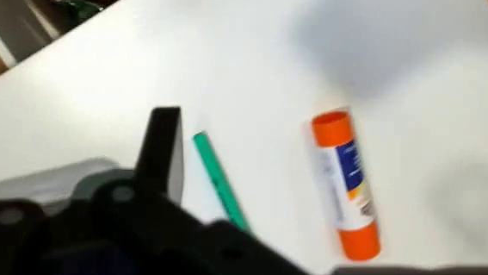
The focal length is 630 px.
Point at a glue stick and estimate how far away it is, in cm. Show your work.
Pixel: (345, 184)
Edges: (327, 112), (364, 261)
Size in the image = √((364 - 327)² + (261 - 112)²) = 154 px
Physical size ≈ 10.8 cm
Distance = focal length · physical size / size in the image = 630 · 10.8 / 154 = 44.2 cm
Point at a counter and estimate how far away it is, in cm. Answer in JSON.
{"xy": [178, 52], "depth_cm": 44.5}
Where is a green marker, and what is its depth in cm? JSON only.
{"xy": [219, 181], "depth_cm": 44.9}
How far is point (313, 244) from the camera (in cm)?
46.4
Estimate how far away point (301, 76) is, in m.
0.447
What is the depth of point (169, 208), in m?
0.112
